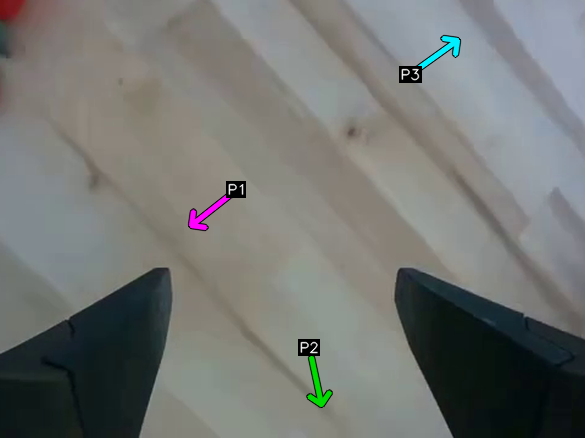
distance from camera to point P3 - 22cm.
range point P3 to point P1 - 18cm.
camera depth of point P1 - 17cm.
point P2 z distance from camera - 19cm.
